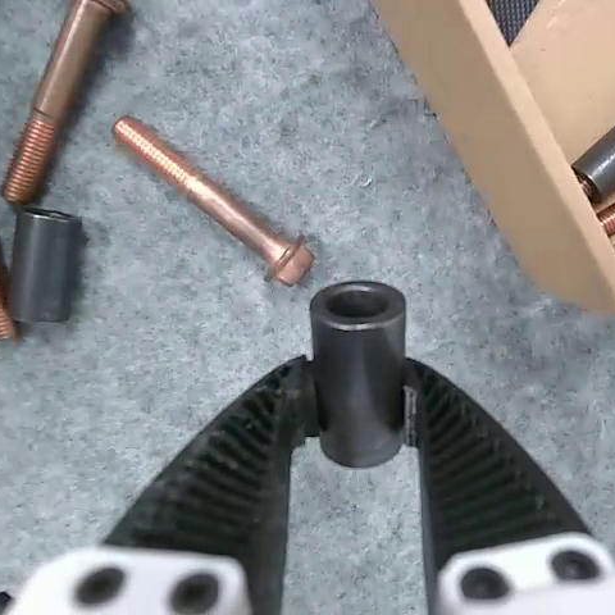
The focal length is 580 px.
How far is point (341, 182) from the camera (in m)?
0.205
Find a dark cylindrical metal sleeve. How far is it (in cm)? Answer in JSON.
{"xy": [359, 336], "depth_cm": 11.5}
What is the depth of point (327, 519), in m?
0.230
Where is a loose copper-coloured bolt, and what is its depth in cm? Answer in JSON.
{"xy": [214, 200], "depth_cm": 19.0}
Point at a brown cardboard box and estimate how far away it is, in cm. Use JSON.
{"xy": [505, 167], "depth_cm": 17.4}
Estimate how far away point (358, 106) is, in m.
0.200
